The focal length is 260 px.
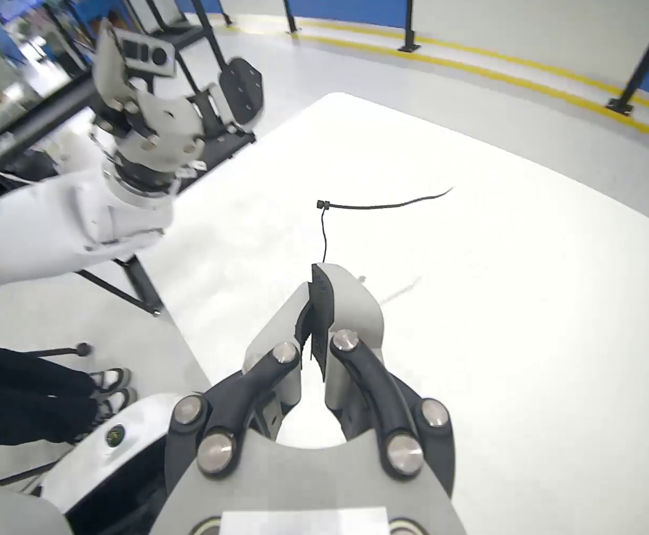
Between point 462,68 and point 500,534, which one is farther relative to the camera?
point 462,68

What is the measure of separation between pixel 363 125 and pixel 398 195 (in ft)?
0.725

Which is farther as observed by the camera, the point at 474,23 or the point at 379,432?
the point at 474,23

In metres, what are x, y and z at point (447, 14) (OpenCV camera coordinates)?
(0.874, -1.798, 1.672)

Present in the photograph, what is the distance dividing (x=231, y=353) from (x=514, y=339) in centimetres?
34.9

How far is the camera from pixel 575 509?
0.690ft

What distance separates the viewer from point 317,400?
296 millimetres

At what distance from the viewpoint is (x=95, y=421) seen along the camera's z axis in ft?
2.295

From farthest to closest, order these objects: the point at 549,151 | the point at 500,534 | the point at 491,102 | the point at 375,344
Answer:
1. the point at 491,102
2. the point at 549,151
3. the point at 500,534
4. the point at 375,344

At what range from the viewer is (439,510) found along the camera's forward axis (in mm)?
50

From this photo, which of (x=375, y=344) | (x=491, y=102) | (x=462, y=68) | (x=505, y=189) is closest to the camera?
(x=375, y=344)

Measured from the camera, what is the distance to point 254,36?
2492mm

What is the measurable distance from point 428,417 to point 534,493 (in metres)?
0.290

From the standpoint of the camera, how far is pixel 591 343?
0.914 ft

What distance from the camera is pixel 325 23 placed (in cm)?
219.0

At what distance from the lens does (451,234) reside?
1.242ft

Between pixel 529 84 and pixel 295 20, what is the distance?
216.5 centimetres

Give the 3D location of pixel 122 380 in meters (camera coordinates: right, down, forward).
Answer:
(-0.673, 0.380, 0.822)

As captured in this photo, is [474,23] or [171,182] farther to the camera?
[474,23]

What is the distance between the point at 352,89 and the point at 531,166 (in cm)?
169.9

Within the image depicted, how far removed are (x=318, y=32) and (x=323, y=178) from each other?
8.812 feet

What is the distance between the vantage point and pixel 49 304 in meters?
1.075

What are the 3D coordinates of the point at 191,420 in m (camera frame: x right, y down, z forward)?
(-0.035, 0.040, 0.066)
